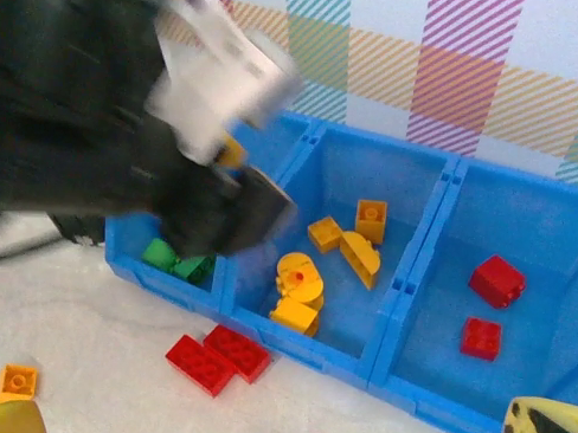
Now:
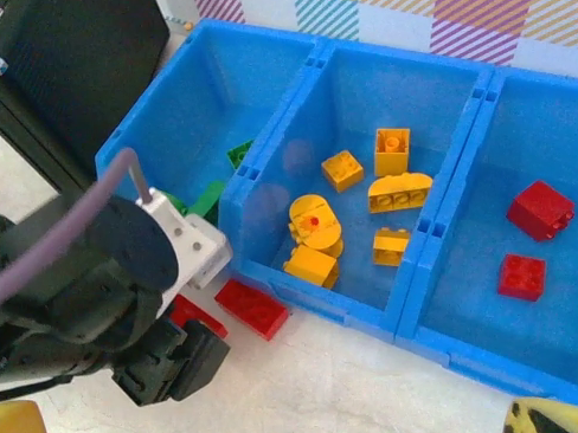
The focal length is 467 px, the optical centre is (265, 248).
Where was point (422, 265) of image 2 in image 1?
[395, 318]
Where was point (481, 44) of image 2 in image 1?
[449, 137]
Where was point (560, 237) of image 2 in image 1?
[514, 306]
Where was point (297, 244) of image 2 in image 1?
[283, 296]
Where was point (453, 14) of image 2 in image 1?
[426, 110]
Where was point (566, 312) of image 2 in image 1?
[519, 373]
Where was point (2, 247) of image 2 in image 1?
moved
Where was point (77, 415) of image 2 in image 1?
out of view
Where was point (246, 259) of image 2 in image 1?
[236, 305]
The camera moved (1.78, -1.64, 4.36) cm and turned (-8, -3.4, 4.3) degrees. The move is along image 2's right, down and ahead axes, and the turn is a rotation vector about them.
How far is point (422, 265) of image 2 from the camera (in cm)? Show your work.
Match in image 1: (395, 318)
Lens distortion: small
With the camera's turn undone = (395, 318) rotated by (8, 3.4, -4.3) degrees = (426, 242)
Shift in y = 242 - 265 = -23 px
Pixels from centre = 242 - 248 = -6 px
Depth = (focal length · move down - pixels from centre · move ahead) / shift = (467 · (-1.64) - (-6) · 4.36) / (-23) = (-765.88 - (-26.16)) / (-23) = -739.72 / (-23) = 32.2 cm
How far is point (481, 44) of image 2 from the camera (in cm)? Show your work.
Match in image 1: (449, 137)
Lens distortion: small
With the camera's turn undone = (449, 137) rotated by (8, 3.4, -4.3) degrees = (479, 45)
Shift in x = 479 - 481 = -2 px, too small to triangulate
Depth ≈ 47.5 cm
